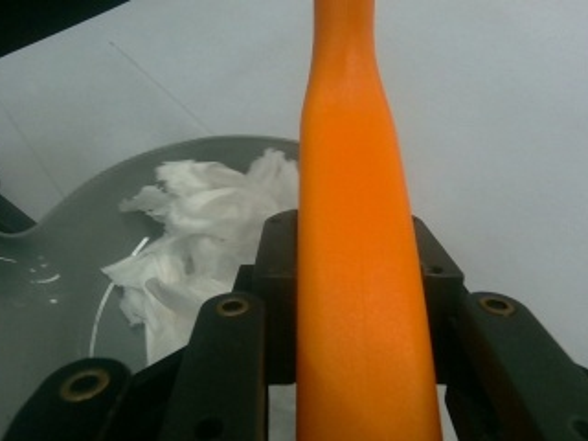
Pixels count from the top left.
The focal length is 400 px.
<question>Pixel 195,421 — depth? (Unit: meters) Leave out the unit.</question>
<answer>0.048</answer>
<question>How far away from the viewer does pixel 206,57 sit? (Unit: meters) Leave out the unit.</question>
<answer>0.302</answer>
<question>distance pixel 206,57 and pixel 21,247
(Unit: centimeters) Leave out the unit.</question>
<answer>19.2</answer>
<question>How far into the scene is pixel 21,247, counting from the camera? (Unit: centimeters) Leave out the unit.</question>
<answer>17.5</answer>
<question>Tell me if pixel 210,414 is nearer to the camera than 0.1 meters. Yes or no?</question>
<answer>Yes</answer>
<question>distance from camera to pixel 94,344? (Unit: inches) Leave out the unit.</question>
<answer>7.1</answer>
